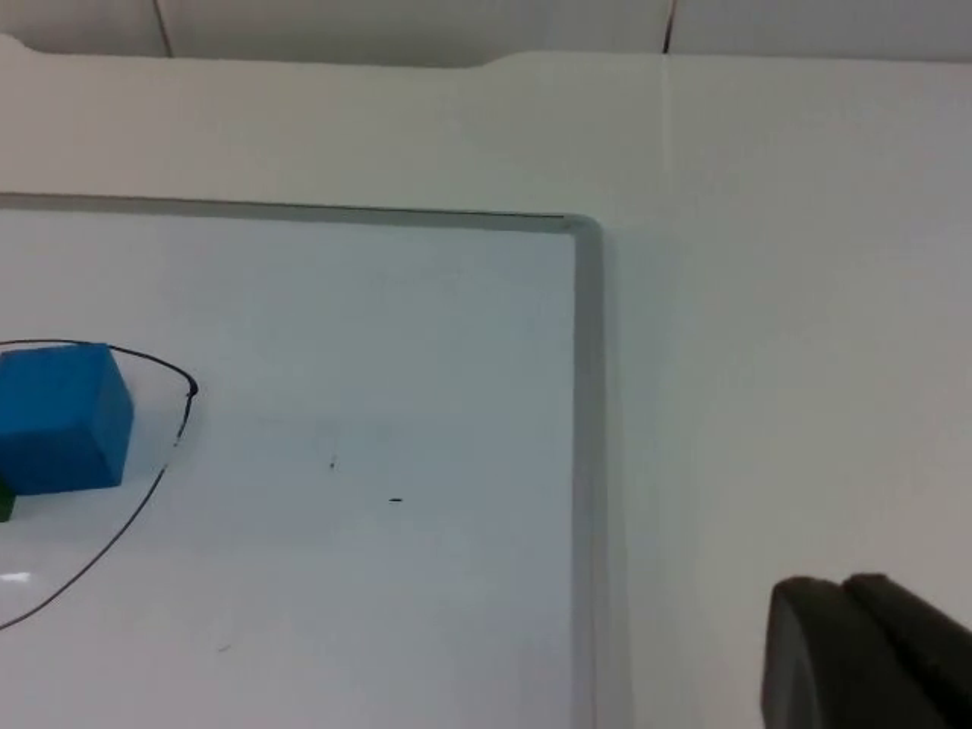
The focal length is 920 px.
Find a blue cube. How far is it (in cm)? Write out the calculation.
Pixel: (66, 401)
Endpoints: (66, 347), (66, 489)
Size in pixels = 489 - 347 = 142 px
Physical size ≈ 6.7 cm
Distance = focal length · physical size / size in pixels = 920 · 6.7 / 142 = 43.4 cm
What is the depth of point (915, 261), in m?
0.56
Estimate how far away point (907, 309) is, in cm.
53.2
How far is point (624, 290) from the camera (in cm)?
54.2
